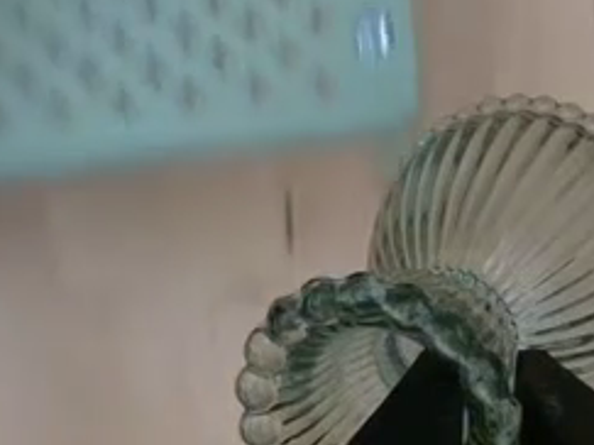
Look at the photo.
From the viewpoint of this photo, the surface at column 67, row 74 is 0.204 metres away.
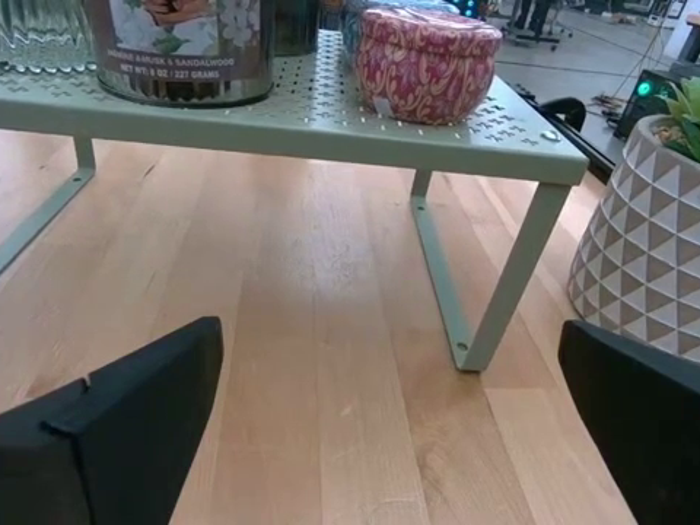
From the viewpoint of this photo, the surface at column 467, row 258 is 0.371 metres away.
